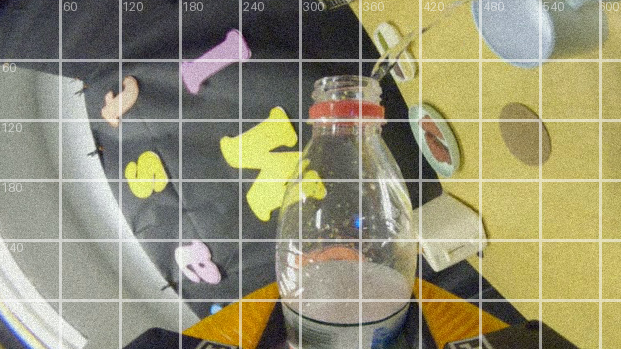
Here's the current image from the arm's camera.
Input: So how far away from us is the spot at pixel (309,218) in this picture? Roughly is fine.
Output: ~10 cm
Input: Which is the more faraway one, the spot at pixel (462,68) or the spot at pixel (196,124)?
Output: the spot at pixel (196,124)
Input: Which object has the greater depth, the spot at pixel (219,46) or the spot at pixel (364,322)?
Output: the spot at pixel (219,46)
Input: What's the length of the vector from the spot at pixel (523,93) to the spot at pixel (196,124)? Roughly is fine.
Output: ~100 cm
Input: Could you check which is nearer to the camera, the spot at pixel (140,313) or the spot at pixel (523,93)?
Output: the spot at pixel (523,93)
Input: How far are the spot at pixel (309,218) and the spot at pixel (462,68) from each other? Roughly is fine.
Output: ~41 cm
